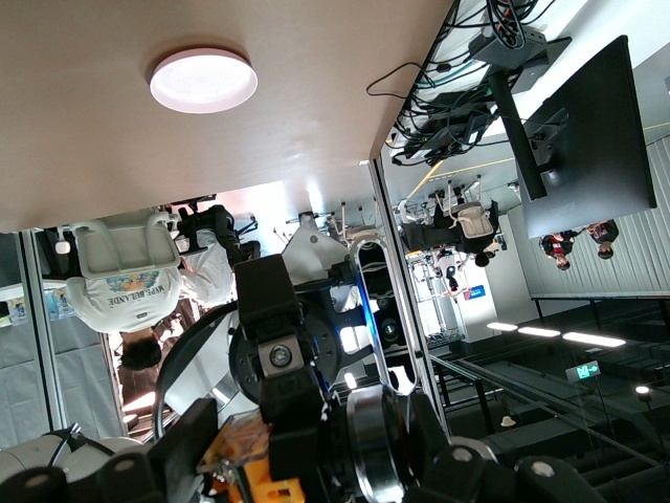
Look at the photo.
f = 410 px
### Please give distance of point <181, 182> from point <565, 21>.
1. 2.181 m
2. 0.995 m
2

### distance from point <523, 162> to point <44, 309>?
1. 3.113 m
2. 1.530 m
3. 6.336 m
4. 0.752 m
2

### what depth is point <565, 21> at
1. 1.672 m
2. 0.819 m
2

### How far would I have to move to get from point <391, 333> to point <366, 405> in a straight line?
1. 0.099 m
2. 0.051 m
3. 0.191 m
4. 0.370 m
1

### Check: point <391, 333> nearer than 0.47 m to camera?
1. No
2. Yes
2

